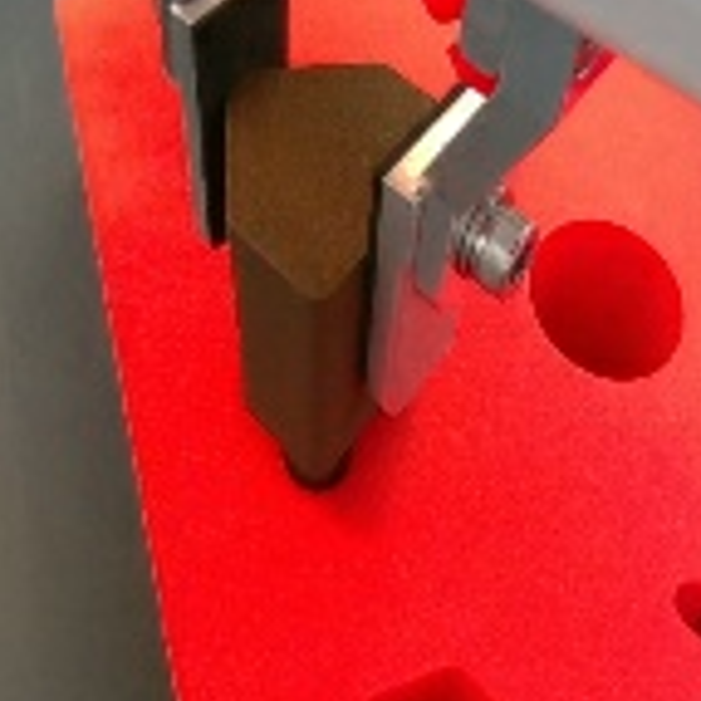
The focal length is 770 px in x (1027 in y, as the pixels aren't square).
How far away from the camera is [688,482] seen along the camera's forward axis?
0.166 metres

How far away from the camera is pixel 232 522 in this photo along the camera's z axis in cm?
15.2

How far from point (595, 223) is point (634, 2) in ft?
0.426

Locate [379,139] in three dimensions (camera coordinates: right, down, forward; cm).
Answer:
(0.5, -2.7, 13.4)

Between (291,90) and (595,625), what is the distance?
0.095 meters

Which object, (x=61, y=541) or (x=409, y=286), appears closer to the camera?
(x=409, y=286)

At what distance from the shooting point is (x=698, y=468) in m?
0.167

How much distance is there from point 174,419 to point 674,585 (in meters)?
0.104

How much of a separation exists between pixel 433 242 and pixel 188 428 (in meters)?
0.067

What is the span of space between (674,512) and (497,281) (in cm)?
7.1

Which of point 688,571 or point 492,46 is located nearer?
point 492,46

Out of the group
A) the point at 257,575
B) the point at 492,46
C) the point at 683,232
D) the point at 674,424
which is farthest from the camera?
the point at 683,232

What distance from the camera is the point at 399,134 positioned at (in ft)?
0.440

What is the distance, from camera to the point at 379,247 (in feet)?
0.400

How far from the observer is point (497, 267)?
11.6 cm

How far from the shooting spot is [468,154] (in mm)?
111

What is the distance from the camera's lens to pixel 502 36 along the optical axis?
0.339ft

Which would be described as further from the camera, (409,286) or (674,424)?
(674,424)

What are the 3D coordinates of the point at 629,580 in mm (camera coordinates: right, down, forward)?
(55, 34, 154)

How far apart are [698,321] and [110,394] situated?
0.156 meters

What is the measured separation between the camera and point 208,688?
136mm

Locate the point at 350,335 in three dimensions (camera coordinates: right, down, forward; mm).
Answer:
(0, -2, 130)

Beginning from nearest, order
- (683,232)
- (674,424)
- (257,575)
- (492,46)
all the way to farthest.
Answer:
(492,46) → (257,575) → (674,424) → (683,232)
